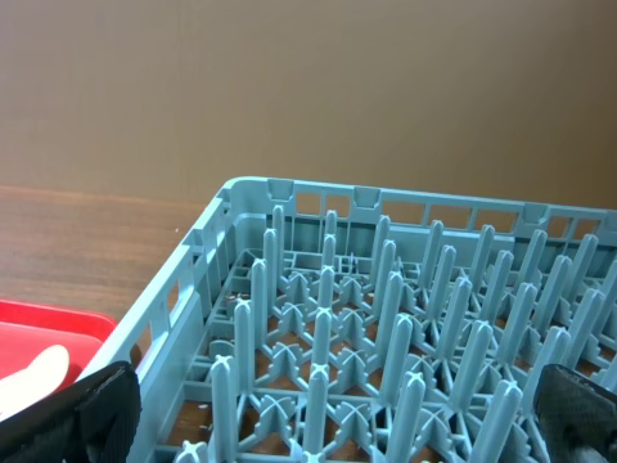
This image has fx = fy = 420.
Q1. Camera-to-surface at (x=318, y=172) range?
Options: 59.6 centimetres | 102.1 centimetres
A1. 59.6 centimetres

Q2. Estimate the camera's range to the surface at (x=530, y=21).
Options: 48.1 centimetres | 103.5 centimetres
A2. 48.1 centimetres

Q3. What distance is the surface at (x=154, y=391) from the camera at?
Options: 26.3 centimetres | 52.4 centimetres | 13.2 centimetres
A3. 26.3 centimetres

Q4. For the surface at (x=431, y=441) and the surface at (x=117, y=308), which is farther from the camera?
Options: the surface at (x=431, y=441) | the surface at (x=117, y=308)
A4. the surface at (x=117, y=308)

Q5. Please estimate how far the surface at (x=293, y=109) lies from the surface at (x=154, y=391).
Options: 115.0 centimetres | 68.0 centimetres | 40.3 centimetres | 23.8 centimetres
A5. 40.3 centimetres

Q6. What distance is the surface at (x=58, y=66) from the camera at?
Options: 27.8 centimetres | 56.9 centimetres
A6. 56.9 centimetres

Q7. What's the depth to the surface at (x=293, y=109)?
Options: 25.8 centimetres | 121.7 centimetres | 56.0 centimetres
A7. 56.0 centimetres

